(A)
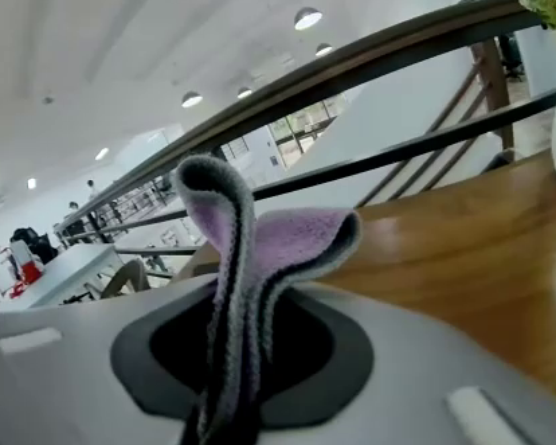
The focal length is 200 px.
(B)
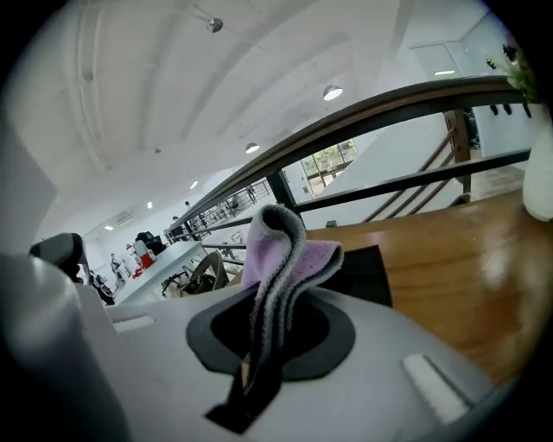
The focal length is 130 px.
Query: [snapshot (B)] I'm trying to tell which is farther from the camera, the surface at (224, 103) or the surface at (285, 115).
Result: The surface at (285, 115).
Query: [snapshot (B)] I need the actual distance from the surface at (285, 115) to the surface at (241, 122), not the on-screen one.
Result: 5.9 feet.
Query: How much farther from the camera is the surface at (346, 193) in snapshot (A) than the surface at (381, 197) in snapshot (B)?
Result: 1.7 feet.
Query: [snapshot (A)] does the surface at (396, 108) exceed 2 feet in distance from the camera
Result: Yes.
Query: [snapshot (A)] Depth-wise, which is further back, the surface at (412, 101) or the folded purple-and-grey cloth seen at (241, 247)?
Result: The surface at (412, 101).
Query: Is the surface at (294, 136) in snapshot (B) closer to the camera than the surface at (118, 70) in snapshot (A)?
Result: Yes.
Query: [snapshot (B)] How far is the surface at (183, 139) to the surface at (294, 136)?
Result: 16.7 feet.
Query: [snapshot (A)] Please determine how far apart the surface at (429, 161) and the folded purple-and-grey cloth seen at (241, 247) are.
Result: 7.0 feet.
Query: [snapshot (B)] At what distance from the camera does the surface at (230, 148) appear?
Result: 16.7 feet.
